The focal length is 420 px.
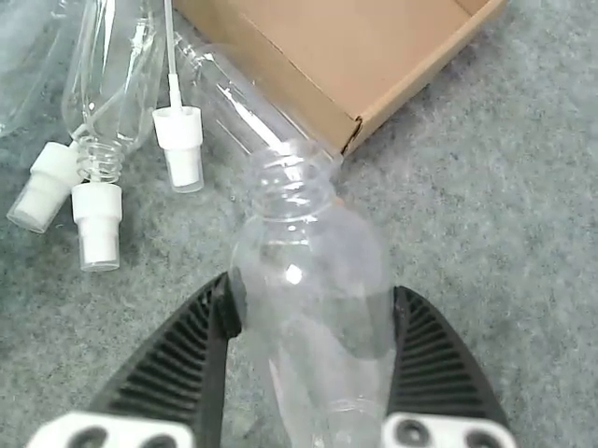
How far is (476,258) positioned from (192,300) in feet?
0.628

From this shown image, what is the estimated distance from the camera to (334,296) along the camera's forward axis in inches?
4.78

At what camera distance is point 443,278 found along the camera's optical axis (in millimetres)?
249

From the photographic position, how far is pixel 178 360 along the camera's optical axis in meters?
0.096

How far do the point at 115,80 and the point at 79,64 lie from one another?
22 millimetres

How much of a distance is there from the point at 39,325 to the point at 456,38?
0.259 meters

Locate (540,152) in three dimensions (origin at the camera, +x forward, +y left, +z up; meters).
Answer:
(0.285, -0.156, 0.049)

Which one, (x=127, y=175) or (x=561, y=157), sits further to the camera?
(x=561, y=157)

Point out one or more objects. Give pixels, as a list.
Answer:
- uncapped bottle (313, 243)

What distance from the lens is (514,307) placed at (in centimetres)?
25.2

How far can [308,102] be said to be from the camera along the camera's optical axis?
241 millimetres

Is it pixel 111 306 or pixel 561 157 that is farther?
pixel 561 157

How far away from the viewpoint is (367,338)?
0.125 metres

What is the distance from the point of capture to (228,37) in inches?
9.84

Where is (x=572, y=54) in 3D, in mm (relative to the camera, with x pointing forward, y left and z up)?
(314, -197, 127)

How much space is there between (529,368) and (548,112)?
0.571 ft

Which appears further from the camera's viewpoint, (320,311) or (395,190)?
(395,190)

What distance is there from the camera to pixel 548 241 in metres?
0.268
